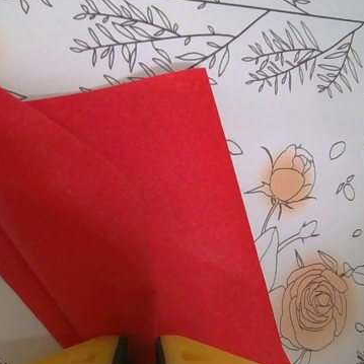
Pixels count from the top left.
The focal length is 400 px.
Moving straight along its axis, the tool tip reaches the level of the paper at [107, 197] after 0.011 m.
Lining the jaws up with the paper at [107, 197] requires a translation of 0.007 m left and 0.035 m up.
